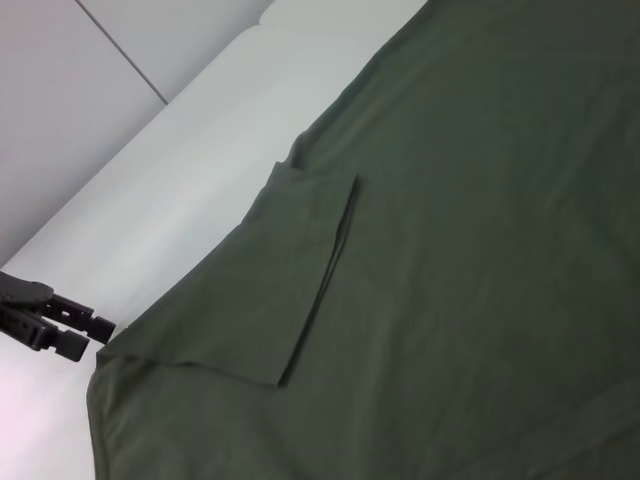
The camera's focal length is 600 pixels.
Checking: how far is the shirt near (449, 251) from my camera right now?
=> That's 39.1 centimeters.
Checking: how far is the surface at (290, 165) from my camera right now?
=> That's 53.9 centimeters.
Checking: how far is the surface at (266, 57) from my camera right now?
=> That's 74.0 centimeters.
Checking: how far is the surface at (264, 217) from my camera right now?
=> That's 51.0 centimeters.
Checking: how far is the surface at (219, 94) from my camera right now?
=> That's 74.3 centimeters.
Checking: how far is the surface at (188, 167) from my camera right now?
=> That's 66.4 centimeters.
